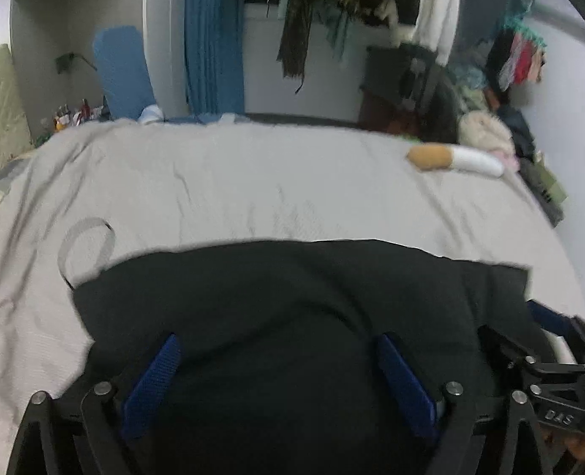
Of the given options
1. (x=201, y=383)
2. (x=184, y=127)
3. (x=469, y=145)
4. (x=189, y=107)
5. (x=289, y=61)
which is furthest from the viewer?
(x=189, y=107)

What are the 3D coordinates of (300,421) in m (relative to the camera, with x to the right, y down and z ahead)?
(0.004, 0.077, 0.091)

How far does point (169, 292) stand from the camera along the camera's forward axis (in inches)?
5.10

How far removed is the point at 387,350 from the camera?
104 mm

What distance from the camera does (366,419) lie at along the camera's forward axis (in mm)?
89

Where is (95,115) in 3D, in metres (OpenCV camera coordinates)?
(-0.869, -0.581, 0.833)

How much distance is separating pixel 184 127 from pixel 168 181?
0.888 ft

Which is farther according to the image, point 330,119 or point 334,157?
point 330,119

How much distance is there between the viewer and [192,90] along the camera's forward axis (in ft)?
5.242

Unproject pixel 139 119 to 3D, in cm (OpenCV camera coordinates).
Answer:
(-58.5, -47.7, 81.6)

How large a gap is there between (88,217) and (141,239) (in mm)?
147

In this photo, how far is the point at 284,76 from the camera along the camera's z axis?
112.3 centimetres

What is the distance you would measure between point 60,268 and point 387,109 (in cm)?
197.6

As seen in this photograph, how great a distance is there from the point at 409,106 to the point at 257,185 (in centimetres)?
154.2

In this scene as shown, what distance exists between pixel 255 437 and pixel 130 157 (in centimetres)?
63.2

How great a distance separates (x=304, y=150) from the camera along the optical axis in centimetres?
60.1

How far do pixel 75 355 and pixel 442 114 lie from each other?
6.759ft

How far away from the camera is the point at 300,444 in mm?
83

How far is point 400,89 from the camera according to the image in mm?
1443

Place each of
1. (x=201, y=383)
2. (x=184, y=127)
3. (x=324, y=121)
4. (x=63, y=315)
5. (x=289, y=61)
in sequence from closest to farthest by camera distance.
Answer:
(x=201, y=383)
(x=63, y=315)
(x=184, y=127)
(x=289, y=61)
(x=324, y=121)

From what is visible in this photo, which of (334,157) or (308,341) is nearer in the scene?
(308,341)

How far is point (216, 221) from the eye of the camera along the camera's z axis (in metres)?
0.407

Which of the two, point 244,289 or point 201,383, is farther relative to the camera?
point 244,289
